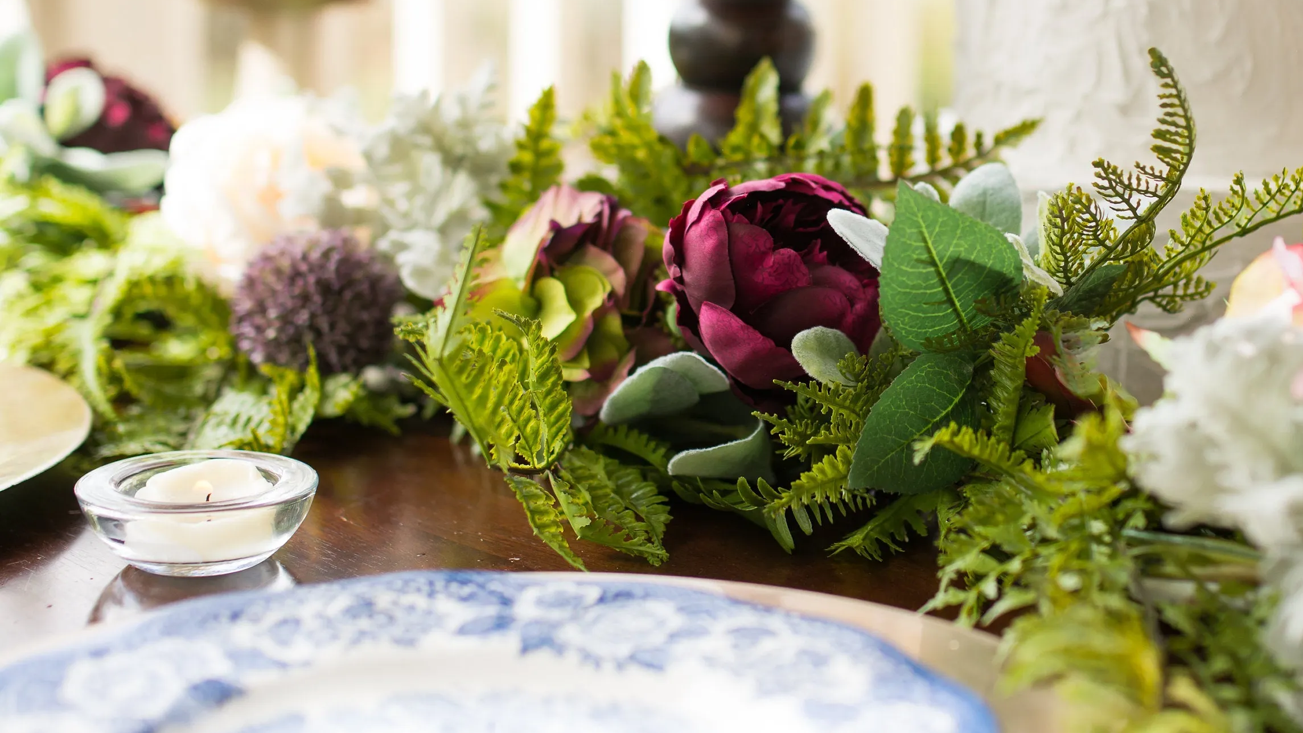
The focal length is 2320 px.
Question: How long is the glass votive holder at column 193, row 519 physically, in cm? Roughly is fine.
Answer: Best guess, 6 centimeters.

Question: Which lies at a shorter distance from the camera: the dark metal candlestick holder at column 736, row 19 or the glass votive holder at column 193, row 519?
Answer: Closer: the glass votive holder

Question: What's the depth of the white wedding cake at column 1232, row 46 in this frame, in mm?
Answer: It's roughly 749 millimeters from the lens.

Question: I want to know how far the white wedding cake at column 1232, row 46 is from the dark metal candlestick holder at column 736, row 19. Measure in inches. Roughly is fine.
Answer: Roughly 8 inches.

